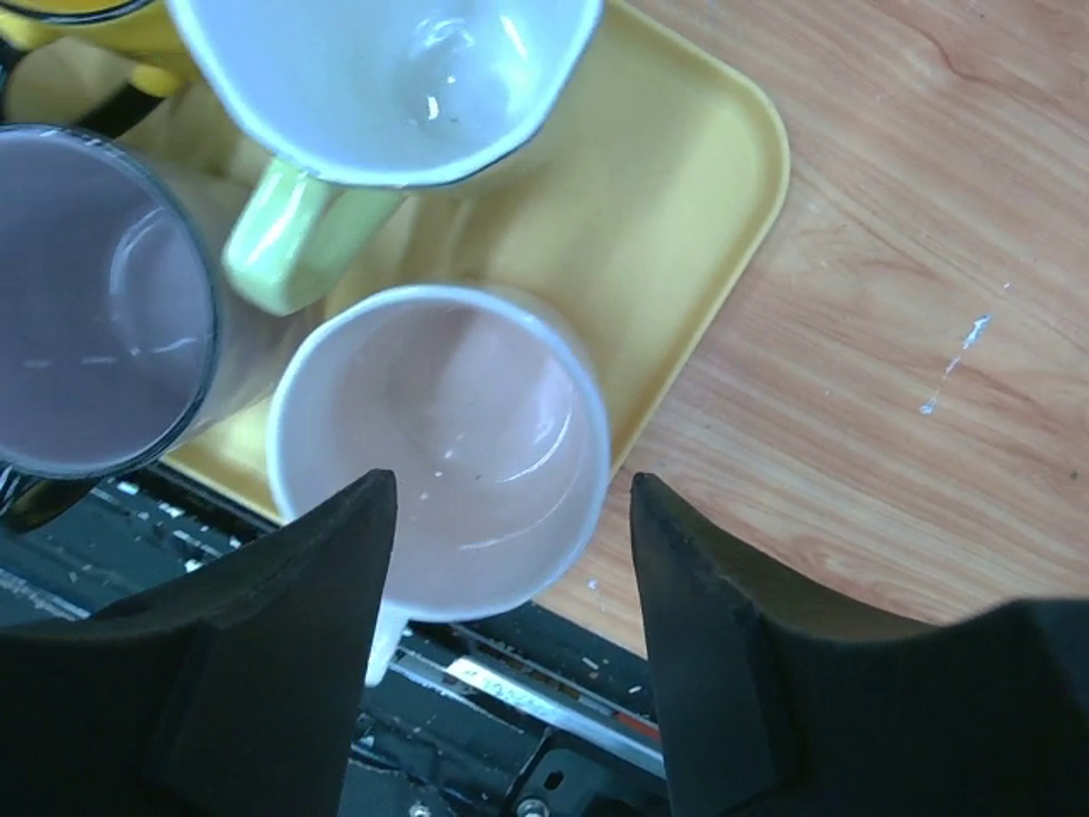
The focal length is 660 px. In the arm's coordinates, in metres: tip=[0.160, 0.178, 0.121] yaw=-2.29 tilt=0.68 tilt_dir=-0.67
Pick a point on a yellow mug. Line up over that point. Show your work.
Yellow mug: pixel (133, 29)
Going straight down, the gripper lands at: (531, 404)
Error right in the image ≈ -0.094 m
Error up in the image ≈ 0.105 m
Image right, in the arm's axes = (cos(yaw), sin(yaw)) = (cos(-2.29), sin(-2.29)) = (-0.659, -0.752)
Image up, in the arm's axes = (-sin(yaw), cos(yaw)) = (0.752, -0.659)
Move = error right · image right + error up · image up = -0.094 · (-0.659, -0.752) + 0.105 · (0.752, -0.659) = (0.141, 0.001) m
Goal = tip + move = (0.160, 0.178) + (0.141, 0.001) = (0.301, 0.179) m
Distance to move = √(0.141² + 0.001²) = 0.141 m
Lined up before moving (within 0.02 m)? 0.141 ≥ 0.02, so no
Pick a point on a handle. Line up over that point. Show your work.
Handle: pixel (300, 230)
Going straight down, the gripper lands at: (531, 404)
Error right in the image ≈ -0.048 m
Error up in the image ≈ 0.058 m
Image right, in the arm's axes = (cos(yaw), sin(yaw)) = (cos(-2.29), sin(-2.29)) = (-0.659, -0.752)
Image up, in the arm's axes = (-sin(yaw), cos(yaw)) = (0.752, -0.659)
Move = error right · image right + error up · image up = -0.048 · (-0.659, -0.752) + 0.058 · (0.752, -0.659) = (0.075, -0.002) m
Goal = tip + move = (0.160, 0.178) + (0.075, -0.002) = (0.235, 0.176) m
Distance to move = √(0.075² + (-0.002)²) = 0.075 m
Lined up before moving (within 0.02 m)? 0.075 ≥ 0.02, so no
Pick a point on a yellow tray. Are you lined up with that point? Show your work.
Yellow tray: pixel (637, 228)
Going straight down, the gripper lands at: (531, 404)
Error right in the image ≈ 0.038 m
Error up in the image ≈ 0.065 m
Image right, in the arm's axes = (cos(yaw), sin(yaw)) = (cos(-2.29), sin(-2.29)) = (-0.659, -0.752)
Image up, in the arm's axes = (-sin(yaw), cos(yaw)) = (0.752, -0.659)
Move = error right · image right + error up · image up = 0.038 · (-0.659, -0.752) + 0.065 · (0.752, -0.659) = (0.024, -0.071) m
Goal = tip + move = (0.160, 0.178) + (0.024, -0.071) = (0.184, 0.107) m
Distance to move = √(0.024² + (-0.071)²) = 0.075 m
Lined up (within 0.02 m)? 0.075 ≥ 0.02, so no
